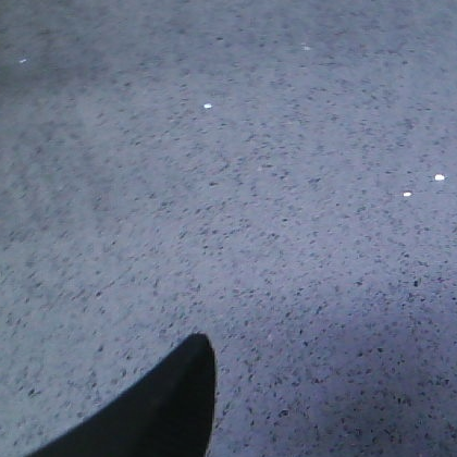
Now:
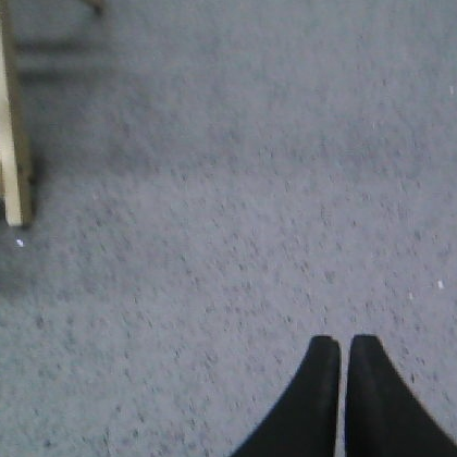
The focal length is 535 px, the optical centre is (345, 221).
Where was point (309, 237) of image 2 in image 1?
[285, 140]
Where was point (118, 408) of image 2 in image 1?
[99, 356]
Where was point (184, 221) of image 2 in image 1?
[138, 137]
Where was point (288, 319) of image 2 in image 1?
[273, 235]
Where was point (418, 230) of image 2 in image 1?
[408, 116]
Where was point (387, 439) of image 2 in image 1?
on the gripper
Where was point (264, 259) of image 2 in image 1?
[237, 171]
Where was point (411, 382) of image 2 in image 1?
[414, 287]
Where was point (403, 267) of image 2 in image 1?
[395, 162]
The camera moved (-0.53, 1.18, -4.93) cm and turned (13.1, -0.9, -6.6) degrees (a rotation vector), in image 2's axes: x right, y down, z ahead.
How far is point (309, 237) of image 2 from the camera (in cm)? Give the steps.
Match in image 1: (285, 140)
Lens distortion: small
Corrected for the turn = (285, 140) rotated by (-13.1, 0.9, 6.6) degrees = (297, 257)
Disparity in y = 257 - 237 = 20 px
Pixels from centre = 257 - 221 = 36 px
Depth = (focal length * move down - pixels from centre * move ahead) / disparity = (535 * 1.18 - 36 * (-4.93)) / 20 = (631.3 - (-177.48)) / 20 = 808.78 / 20 = 40.4 cm
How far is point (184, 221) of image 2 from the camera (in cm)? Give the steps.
Match in image 1: (138, 137)
Lens distortion: small
Corrected for the turn = (138, 137) rotated by (-13.1, 0.9, 6.6) degrees = (154, 238)
Disparity in x = 154 - 184 = -30 px
Pixels from centre = 154 - 345 = -191 px
Depth = (focal length * move right - pixels from centre * move ahead) / disparity = (535 * (-0.53) - (-191) * (-4.93)) / (-30) = (-283.55 - 941.63) / (-30) = -1225.18 / (-30) = 40.8 cm
